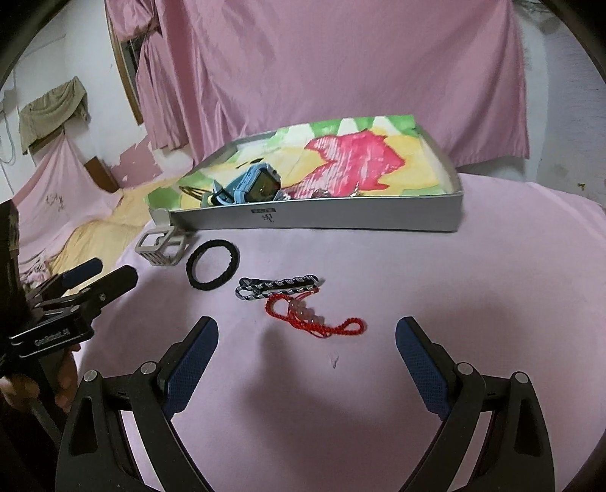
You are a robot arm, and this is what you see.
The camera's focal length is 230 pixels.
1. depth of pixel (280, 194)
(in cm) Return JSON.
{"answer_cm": 23.2}
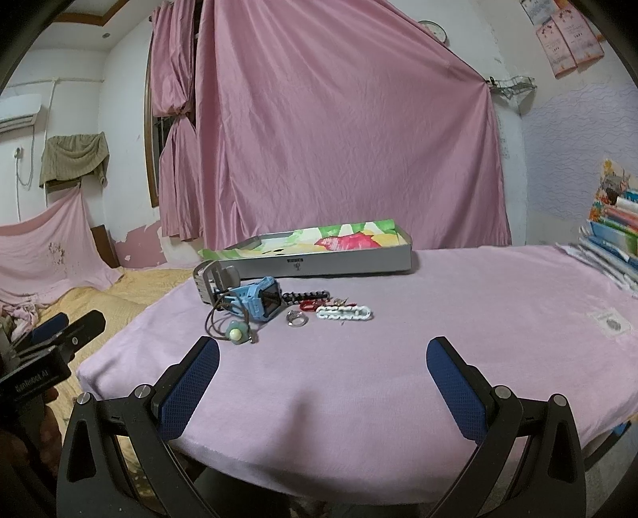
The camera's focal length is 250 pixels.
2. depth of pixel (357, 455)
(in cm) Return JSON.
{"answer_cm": 10.7}
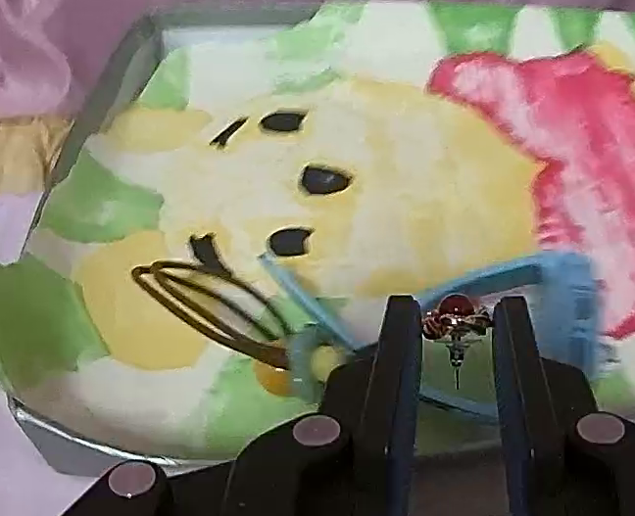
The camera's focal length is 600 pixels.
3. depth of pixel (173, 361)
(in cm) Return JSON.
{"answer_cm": 19.8}
